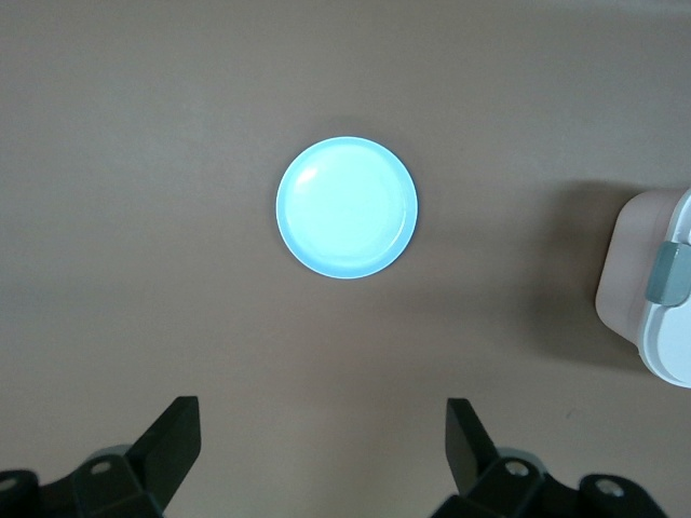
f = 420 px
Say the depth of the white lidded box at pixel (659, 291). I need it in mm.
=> The camera is separated from the white lidded box at pixel (659, 291) by 430 millimetres.
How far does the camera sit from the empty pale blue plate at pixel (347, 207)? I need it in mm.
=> The empty pale blue plate at pixel (347, 207) sits 565 millimetres from the camera.
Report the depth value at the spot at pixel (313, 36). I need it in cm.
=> Measured from the camera, the spot at pixel (313, 36) is 53.1 centimetres away.
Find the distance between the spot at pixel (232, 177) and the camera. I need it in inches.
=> The camera is separated from the spot at pixel (232, 177) by 22.1 inches.
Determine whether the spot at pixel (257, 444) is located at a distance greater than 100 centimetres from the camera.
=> No
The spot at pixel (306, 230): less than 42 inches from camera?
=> Yes
